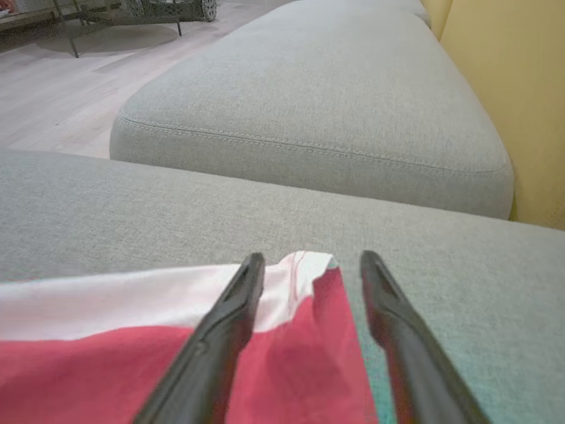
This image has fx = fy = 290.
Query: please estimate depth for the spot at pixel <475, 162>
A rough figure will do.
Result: 328 millimetres
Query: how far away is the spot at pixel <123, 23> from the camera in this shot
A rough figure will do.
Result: 2199 millimetres
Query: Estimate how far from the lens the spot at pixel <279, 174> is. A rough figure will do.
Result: 359 millimetres
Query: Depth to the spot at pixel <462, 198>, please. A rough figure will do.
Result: 333 millimetres
